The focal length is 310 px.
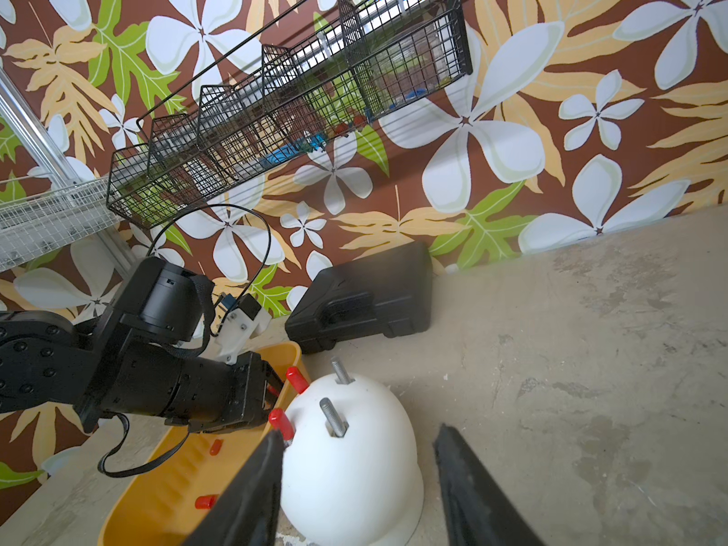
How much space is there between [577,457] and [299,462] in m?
0.216

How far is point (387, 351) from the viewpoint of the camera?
44.3 centimetres

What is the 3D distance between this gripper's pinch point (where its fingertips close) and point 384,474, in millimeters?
142

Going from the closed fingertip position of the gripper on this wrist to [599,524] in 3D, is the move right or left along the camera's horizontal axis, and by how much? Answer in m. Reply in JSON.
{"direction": "right", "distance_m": 0.159}

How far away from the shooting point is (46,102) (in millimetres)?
610

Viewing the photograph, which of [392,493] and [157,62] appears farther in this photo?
[157,62]

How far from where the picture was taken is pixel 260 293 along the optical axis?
0.731m

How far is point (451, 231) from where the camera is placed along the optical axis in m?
0.561

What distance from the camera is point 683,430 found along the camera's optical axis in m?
0.233

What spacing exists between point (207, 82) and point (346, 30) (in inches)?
10.53

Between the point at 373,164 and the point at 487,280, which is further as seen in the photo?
the point at 373,164

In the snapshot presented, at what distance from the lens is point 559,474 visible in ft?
0.790

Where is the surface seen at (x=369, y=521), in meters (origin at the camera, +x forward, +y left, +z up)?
(0.207, -0.004, -0.156)

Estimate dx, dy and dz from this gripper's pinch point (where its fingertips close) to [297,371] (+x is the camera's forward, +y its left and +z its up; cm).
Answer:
(16.1, 5.4, -2.6)

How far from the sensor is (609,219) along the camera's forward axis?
49.7cm

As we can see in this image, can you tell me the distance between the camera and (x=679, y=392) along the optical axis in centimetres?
25.5

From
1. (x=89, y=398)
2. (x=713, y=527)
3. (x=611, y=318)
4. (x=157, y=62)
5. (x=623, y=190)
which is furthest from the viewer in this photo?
(x=157, y=62)

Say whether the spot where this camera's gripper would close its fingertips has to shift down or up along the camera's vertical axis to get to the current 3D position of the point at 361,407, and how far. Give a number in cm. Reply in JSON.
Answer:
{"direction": "down", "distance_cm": 4.2}

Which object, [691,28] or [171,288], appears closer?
[171,288]

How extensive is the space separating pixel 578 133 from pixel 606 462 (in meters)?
0.414

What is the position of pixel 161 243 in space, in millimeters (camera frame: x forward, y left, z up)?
(725, 487, 67)

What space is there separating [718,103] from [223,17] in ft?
2.320

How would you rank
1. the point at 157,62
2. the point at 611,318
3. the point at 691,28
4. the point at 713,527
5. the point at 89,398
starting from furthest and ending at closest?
the point at 157,62 → the point at 691,28 → the point at 611,318 → the point at 89,398 → the point at 713,527

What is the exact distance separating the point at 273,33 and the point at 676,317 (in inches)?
24.31

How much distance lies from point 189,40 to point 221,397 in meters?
0.536

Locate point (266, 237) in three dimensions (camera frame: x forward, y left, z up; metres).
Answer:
(0.655, 0.209, 0.072)

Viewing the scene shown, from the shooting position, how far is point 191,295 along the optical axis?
0.918 feet
